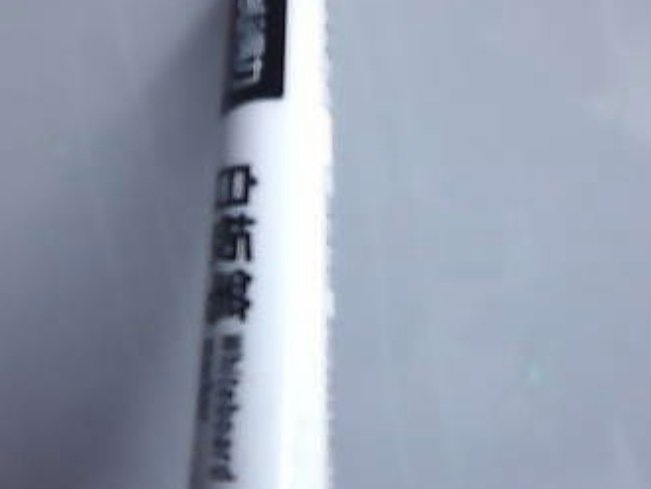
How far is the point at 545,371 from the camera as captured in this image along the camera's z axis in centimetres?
17.5

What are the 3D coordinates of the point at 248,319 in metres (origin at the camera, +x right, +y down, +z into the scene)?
(-0.009, 0.008, 0.101)

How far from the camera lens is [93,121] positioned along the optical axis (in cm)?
16.5

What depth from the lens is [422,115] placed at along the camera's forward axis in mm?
164

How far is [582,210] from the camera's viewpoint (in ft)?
0.550

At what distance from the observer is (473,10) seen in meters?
0.160

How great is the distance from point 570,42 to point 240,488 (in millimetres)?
107

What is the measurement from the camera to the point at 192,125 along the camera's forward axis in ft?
0.542

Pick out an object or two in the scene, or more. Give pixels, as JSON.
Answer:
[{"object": "marker pen", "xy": [262, 290]}]

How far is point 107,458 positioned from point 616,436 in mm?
101

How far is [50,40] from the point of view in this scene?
0.162 meters

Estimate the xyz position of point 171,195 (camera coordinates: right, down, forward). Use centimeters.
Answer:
(-2.9, -0.9, 16.8)

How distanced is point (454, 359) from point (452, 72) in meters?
0.055

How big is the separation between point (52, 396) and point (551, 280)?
9.9 centimetres

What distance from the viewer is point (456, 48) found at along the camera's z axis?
0.529 ft
